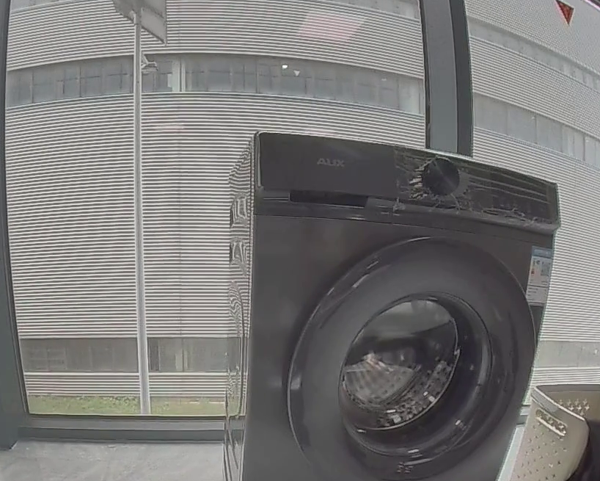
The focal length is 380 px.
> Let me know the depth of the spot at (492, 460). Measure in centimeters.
71.6 cm
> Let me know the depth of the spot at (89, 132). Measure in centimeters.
109.3 cm
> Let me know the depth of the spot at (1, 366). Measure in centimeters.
90.6 cm
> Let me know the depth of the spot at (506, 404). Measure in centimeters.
71.1 cm
